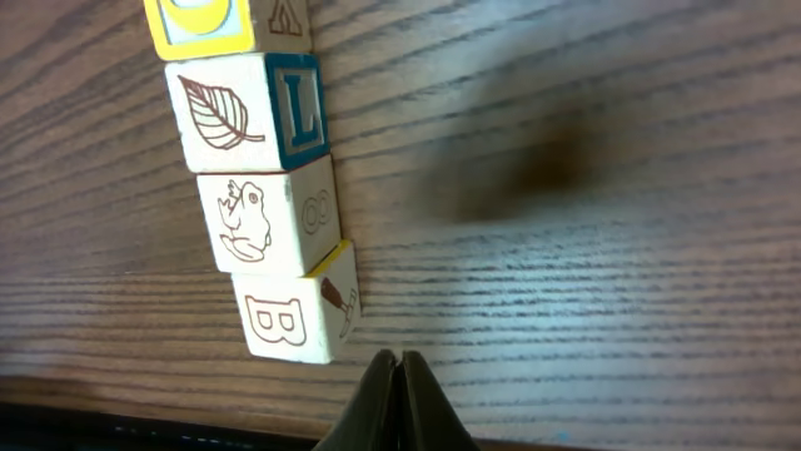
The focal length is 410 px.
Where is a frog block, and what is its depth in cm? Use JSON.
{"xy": [270, 212], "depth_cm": 11.1}
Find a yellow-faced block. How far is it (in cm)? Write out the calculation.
Location: (202, 29)
Edge pixels: (150, 30), (309, 30)
Span in pixels = 309 - 150 = 159 px
Actual span: about 4.1 cm
Depth = focal length * actual span / span in pixels = 410 * 4.1 / 159 = 10.6 cm
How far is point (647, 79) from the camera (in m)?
0.103
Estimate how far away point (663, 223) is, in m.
0.113
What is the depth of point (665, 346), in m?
0.124
